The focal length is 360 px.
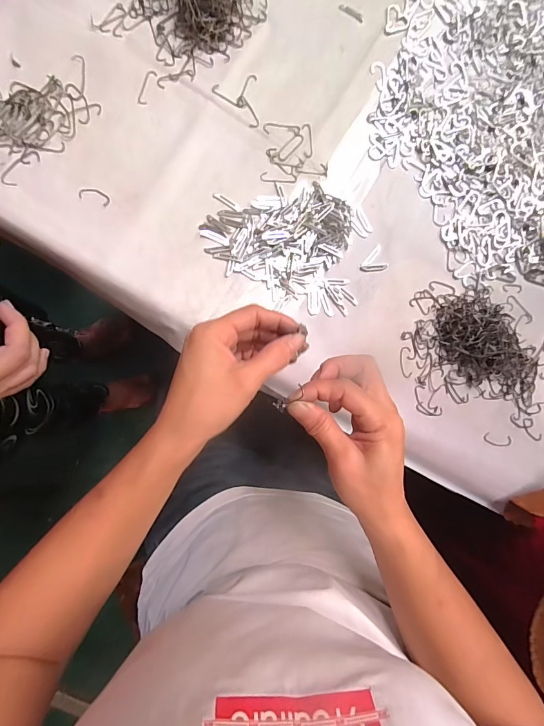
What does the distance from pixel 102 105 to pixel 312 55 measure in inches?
10.19

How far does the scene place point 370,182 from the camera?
0.443 m

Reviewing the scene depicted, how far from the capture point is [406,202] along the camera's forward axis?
447 millimetres

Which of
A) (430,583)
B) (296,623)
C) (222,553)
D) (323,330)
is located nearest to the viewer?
(296,623)

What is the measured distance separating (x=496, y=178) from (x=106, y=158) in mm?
474

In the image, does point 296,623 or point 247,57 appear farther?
point 247,57

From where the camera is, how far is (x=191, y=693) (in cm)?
18.0

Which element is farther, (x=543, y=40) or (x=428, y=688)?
(x=543, y=40)

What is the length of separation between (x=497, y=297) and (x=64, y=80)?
0.564 m

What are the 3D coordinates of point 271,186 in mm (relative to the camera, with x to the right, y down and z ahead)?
(0, -209, 427)

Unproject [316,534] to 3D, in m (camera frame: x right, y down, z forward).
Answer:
(0.046, 0.179, 0.377)

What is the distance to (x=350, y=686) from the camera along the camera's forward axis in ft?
0.627

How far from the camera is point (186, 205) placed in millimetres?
413

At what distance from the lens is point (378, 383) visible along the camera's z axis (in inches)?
10.59

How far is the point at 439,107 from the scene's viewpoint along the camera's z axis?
45.7 cm

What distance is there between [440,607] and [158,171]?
1.614 ft

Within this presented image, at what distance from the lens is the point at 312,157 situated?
43.5cm

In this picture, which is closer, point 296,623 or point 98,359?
point 296,623

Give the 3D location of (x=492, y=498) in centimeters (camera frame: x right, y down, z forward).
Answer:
(26.7, 16.4, 43.6)

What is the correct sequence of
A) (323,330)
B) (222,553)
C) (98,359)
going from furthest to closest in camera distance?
(98,359)
(323,330)
(222,553)

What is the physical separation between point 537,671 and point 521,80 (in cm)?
70.8

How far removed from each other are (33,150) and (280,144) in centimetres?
27.4

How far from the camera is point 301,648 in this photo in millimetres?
214
